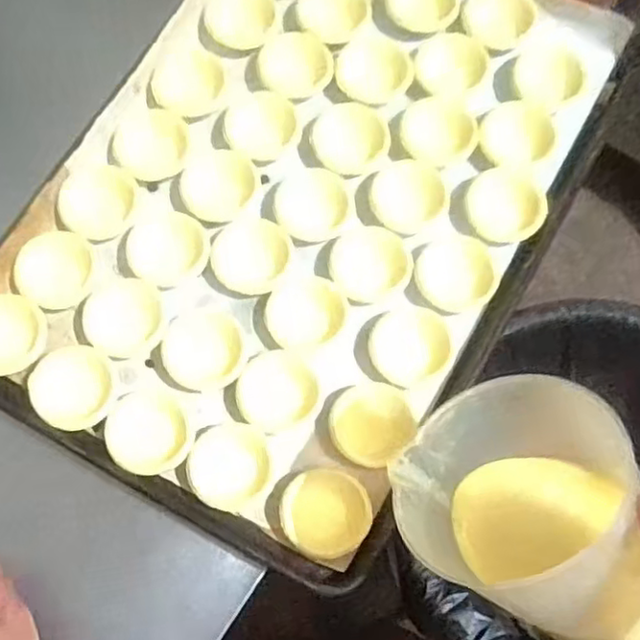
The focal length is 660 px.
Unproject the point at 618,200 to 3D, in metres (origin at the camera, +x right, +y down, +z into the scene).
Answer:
(0.673, -0.248, 1.619)

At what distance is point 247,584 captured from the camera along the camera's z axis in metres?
0.482

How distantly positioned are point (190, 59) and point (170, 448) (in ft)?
1.245

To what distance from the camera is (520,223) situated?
2.060 feet

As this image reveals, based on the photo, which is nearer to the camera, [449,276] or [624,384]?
[449,276]

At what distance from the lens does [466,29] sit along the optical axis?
726mm

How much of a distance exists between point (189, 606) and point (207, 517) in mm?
74

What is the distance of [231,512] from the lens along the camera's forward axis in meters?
0.498

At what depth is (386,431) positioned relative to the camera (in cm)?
52.0

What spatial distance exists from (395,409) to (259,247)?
189 mm

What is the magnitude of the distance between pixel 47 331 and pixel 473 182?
0.402 m

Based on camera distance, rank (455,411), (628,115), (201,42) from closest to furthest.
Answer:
(455,411), (201,42), (628,115)

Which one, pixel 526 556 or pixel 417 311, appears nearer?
pixel 526 556

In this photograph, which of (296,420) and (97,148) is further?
(97,148)

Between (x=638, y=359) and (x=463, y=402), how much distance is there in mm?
591

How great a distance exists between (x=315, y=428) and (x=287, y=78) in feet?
1.157

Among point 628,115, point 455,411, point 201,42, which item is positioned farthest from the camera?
point 628,115

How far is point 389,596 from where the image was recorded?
0.669 meters

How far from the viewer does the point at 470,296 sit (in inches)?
23.49

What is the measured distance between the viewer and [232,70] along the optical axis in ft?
2.263

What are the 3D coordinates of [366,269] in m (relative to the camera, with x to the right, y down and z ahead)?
(0.038, -0.037, 0.589)

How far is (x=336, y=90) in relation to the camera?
27.13 inches

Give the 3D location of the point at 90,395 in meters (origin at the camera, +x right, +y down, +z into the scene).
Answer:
(-0.188, 0.065, 0.530)
